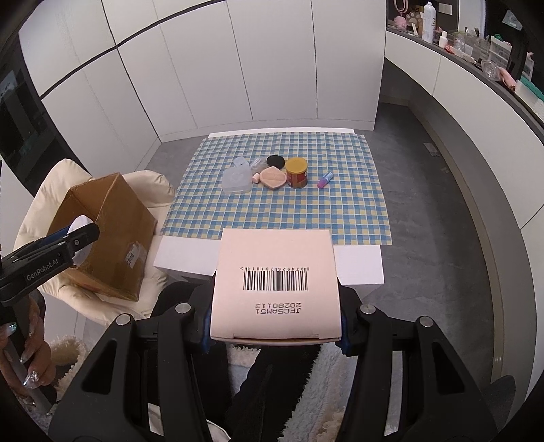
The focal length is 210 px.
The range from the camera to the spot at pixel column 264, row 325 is 7.2 cm.
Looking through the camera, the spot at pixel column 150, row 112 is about 137.1 cm away.
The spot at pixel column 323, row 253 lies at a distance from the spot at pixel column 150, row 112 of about 186.3 cm.
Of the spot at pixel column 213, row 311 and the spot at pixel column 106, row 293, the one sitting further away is the spot at pixel column 106, row 293.
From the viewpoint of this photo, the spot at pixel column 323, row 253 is 9.1 cm away.
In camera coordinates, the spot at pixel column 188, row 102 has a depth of 131.7 cm.
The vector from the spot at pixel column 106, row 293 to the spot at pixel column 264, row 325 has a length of 60.5 cm.
